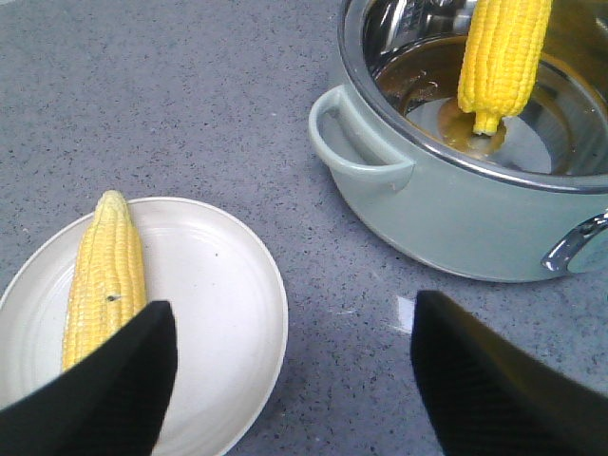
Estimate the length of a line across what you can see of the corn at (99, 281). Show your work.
Real size ~ 4.5 cm
Edge pixels: (73, 278), (144, 287)
Apparent size = sqrt((144 - 73)**2 + (287 - 278)**2) = 72 px
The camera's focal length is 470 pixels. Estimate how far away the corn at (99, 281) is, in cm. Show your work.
Depth = focal length * real size / apparent size = 470 * 4.5 / 72 = 29.4 cm
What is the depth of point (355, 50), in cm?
30.0
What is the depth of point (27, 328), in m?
0.322
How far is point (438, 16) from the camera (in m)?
0.395
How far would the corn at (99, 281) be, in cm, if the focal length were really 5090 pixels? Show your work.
Depth = focal length * real size / apparent size = 5090 * 4.5 / 72 = 318.1 cm
